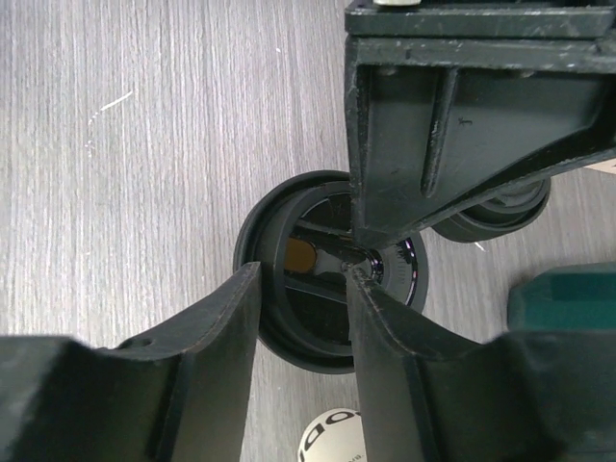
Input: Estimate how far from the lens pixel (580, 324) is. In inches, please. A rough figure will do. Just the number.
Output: 9
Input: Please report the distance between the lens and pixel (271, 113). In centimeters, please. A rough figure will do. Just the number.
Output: 29
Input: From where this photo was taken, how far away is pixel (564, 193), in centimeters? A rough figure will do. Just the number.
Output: 34
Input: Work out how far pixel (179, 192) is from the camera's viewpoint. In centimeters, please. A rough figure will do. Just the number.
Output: 26
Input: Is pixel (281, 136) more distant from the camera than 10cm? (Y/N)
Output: Y
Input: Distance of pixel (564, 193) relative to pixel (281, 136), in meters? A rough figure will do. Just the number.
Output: 0.26
